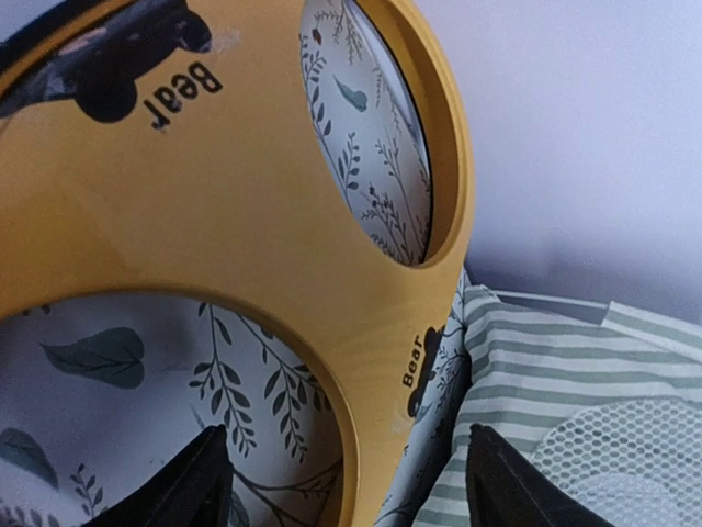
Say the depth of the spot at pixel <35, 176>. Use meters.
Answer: 0.045 m
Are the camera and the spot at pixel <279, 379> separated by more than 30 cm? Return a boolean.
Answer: False
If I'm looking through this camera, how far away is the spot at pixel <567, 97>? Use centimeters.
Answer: 19.4 cm
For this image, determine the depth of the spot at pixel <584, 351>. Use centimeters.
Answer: 21.5 cm
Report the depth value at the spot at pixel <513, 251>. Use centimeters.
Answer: 29.6 cm
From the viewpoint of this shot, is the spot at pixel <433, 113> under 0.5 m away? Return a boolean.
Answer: True
